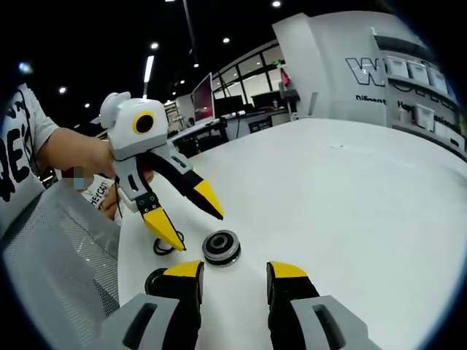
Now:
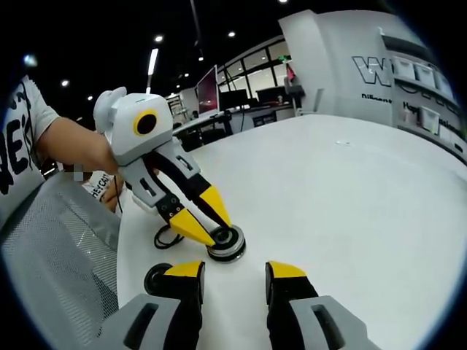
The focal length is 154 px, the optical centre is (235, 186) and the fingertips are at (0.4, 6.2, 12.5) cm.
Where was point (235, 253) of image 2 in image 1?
[230, 257]
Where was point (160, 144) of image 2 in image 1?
[156, 145]
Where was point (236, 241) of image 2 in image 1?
[231, 246]
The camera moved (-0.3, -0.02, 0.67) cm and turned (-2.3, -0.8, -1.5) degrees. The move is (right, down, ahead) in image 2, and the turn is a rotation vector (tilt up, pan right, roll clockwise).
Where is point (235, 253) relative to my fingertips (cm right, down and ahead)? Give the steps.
Match in image 1: (230, 257)
Lens distortion: small
Corrected for the turn = (230, 257) rotated by (2.3, 0.8, 1.5) degrees = (230, 249)
Disparity in x = 230 - 235 = -5 px, too small to triangulate
Depth by eye: about 14.3 cm
Right of the camera: about -0.1 cm
Down from the camera: about 6.7 cm
From the fingertips = (right, down, depth) - fingertips = (-0.1, 6.7, 14.3) - (0.4, 6.2, 12.5) = (-0.5, 0.5, 1.8) cm
Would the fingertips close on that exact spot? no
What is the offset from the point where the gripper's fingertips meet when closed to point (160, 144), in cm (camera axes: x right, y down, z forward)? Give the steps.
Match in image 1: (156, 145)
Lens distortion: too large to triangulate
Depth by eye: about 16.6 cm
Right of the camera: about -9.2 cm
Down from the camera: about -5.1 cm
From the fingertips = (right, down, depth) - fingertips = (-9.2, -5.1, 16.6) - (0.4, 6.2, 12.5) = (-9.6, -11.3, 4.1) cm
Would the fingertips close on that exact spot? no
